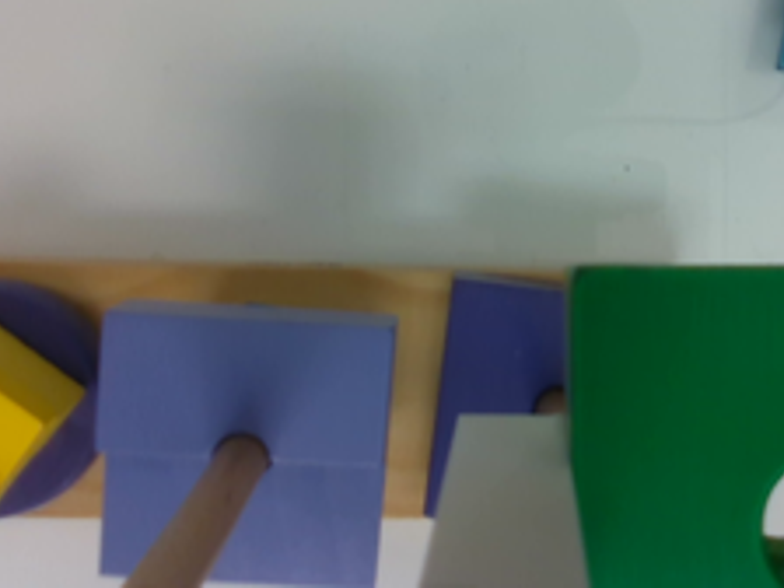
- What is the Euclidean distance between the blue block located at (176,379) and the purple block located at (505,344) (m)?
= 0.105
